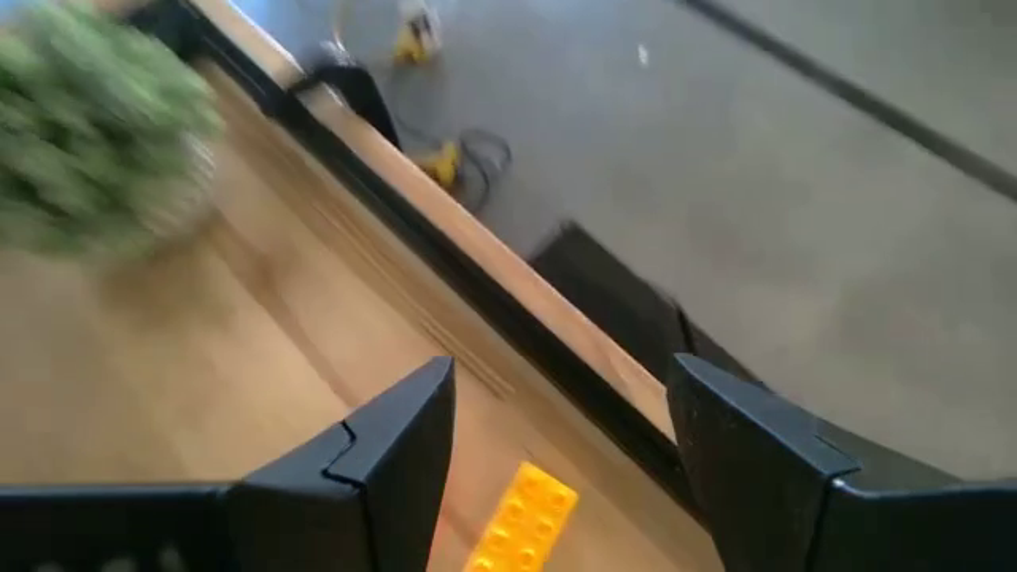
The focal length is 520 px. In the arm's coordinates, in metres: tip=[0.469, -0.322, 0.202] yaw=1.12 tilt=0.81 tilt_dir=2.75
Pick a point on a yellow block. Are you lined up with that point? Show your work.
Yellow block: pixel (537, 501)
Spot straight below the gripper: (560, 474)
Gap right in the picture: about -0.013 m
Gap up in the picture: about -0.015 m
Picture right, in the arm's axes = (cos(yaw), sin(yaw)) = (cos(1.12), sin(1.12)) = (0.436, 0.900)
Picture up, in the arm's axes = (-sin(yaw), cos(yaw)) = (-0.900, 0.436)
Move = gap right * picture right + gap up * picture up = -0.013 * (0.436, 0.900) + (-0.015) * (-0.900, 0.436) = (0.008, -0.018) m
New position = tip + move = (0.469, -0.322) + (0.008, -0.018) = (0.477, -0.340) m
Distance to move = sqrt(0.008^2 + (-0.018)^2) = 0.01970 m
Lined up (within 0.02 m)? 0.01970 < 0.02, so yes
